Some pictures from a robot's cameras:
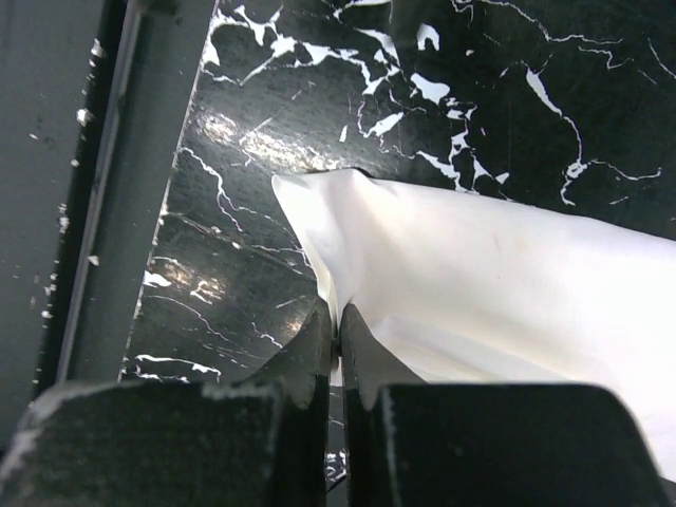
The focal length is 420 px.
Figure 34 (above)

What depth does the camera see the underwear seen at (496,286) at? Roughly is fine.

16 cm.

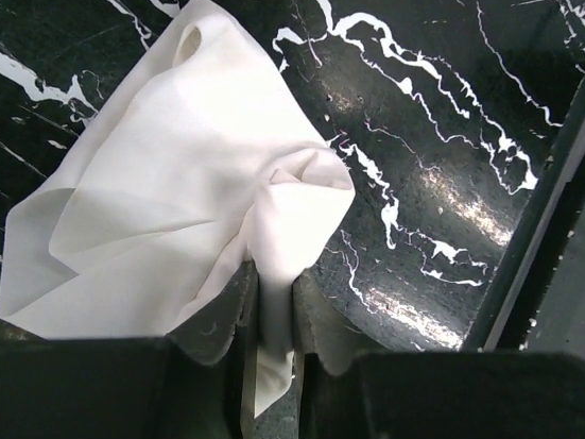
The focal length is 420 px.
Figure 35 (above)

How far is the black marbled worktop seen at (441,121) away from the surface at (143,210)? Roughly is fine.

14 cm.

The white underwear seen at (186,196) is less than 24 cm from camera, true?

Yes.

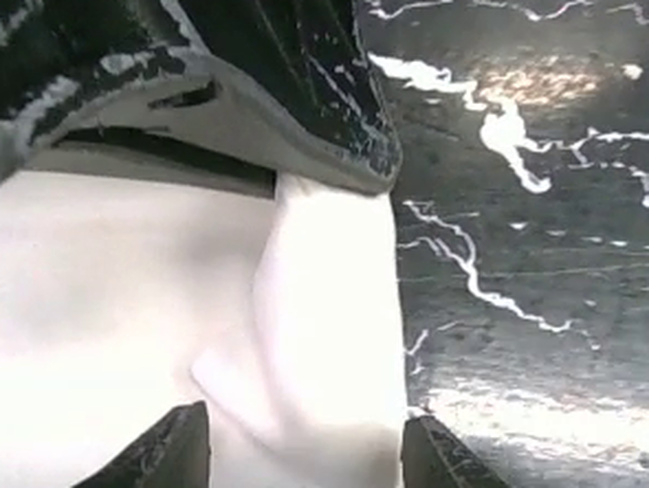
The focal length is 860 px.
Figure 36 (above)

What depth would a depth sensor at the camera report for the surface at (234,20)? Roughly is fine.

11 cm.

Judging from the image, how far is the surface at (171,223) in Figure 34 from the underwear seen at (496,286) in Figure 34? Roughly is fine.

14 cm.

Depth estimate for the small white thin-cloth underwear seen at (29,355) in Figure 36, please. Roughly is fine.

18 cm.

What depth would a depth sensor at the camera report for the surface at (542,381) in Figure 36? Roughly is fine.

17 cm.

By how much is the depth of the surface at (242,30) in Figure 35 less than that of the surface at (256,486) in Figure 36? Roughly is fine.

3 cm.

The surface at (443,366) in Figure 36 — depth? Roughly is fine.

18 cm.

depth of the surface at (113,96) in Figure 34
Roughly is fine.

18 cm.

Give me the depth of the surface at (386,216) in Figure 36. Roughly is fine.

16 cm.

